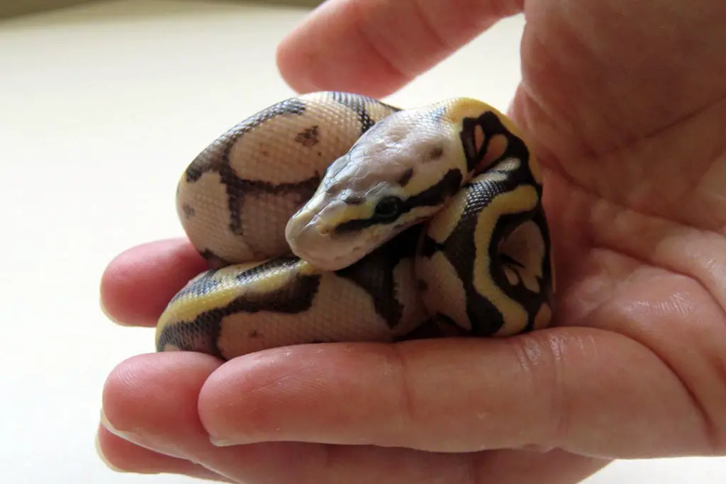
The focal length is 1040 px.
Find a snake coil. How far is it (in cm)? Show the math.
Pixel: (362, 229)
Edge pixels: (193, 243), (542, 211)
Apparent size = √((542 - 193)² + (243 - 211)²) = 350 px
Real size ≈ 4.9 cm
Depth = focal length × real size / apparent size = 1040 × 4.9 / 350 = 14.6 cm
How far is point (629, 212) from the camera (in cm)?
16.3
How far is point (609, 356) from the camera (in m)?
0.138
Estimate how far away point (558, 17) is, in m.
0.165
